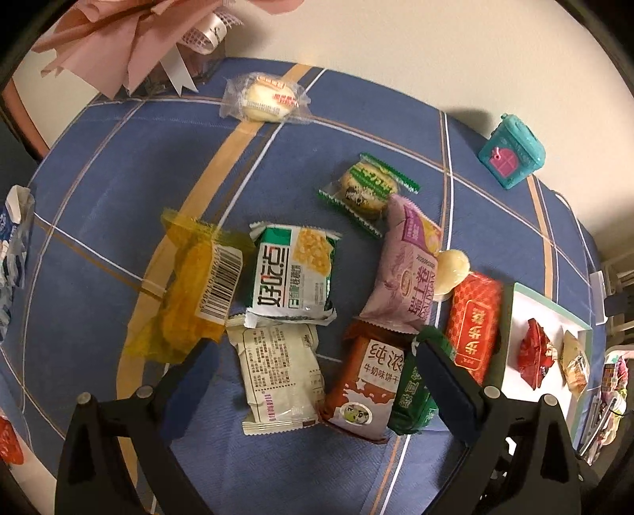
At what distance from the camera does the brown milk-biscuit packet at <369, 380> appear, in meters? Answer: 0.140 meters
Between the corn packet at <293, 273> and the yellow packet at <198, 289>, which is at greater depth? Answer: The corn packet
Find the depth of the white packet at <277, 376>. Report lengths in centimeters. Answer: 14.5 centimeters
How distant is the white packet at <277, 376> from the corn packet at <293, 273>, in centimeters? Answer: 6.8 centimeters
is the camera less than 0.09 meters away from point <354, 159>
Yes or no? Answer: No
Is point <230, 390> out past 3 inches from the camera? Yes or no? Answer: Yes
